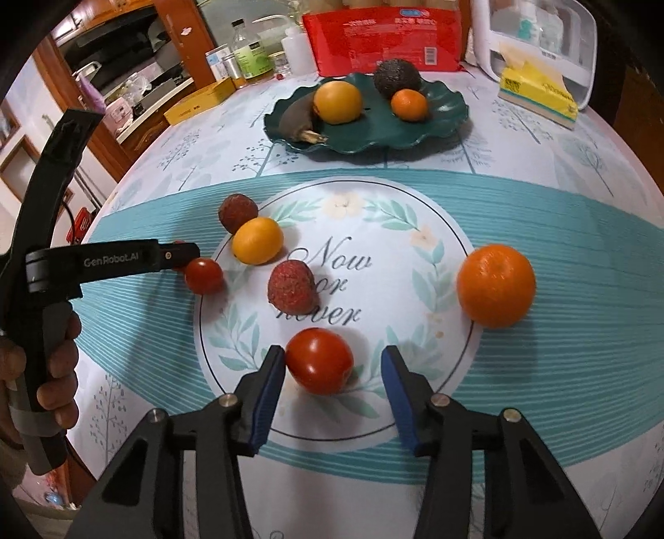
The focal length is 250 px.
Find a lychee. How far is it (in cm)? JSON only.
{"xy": [290, 287], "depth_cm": 13.5}
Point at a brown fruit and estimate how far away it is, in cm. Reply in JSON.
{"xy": [237, 212], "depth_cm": 17.8}
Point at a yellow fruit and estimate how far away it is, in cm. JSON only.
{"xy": [257, 240], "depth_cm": 15.8}
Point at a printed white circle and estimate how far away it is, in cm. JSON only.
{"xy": [415, 216], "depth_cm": 17.2}
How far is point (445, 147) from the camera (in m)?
0.20
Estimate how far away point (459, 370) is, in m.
0.12
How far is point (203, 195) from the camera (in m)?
0.24
